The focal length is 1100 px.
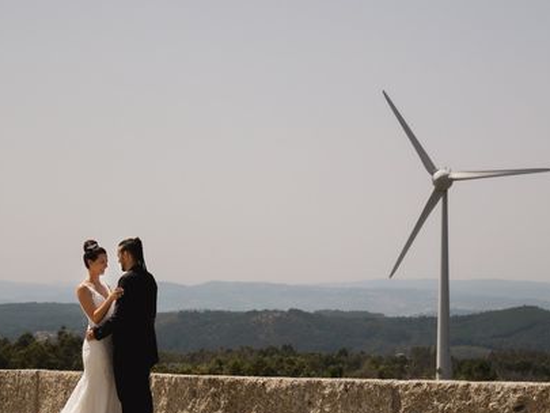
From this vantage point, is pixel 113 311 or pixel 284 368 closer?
pixel 113 311

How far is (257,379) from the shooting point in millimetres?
10512

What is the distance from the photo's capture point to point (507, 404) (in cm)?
929

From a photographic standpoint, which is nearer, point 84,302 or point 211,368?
point 84,302

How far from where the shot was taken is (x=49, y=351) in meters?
60.7

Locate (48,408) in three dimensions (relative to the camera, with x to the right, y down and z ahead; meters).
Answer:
(-2.41, 2.15, 11.65)

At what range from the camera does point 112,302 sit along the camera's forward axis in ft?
34.5

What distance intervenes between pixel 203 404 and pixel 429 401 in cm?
233

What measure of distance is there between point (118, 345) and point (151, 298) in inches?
21.5

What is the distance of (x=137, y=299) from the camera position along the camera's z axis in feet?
34.2

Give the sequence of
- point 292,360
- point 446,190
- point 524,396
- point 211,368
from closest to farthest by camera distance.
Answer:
point 524,396, point 446,190, point 211,368, point 292,360

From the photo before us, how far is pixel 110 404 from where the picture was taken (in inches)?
410

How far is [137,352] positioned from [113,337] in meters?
0.32

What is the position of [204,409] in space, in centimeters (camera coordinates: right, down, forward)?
(-69, 198, 1071)

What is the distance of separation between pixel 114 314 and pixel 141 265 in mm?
531

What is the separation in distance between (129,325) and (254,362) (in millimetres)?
62633

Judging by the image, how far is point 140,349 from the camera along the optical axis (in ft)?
34.1

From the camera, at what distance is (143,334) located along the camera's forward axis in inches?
410

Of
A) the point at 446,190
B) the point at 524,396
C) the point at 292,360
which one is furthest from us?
the point at 292,360

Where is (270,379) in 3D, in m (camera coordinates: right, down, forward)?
(-0.04, 1.65, 10.46)

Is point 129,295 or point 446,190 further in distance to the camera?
point 446,190

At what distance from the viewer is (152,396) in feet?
36.4

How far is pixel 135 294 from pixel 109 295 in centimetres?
39
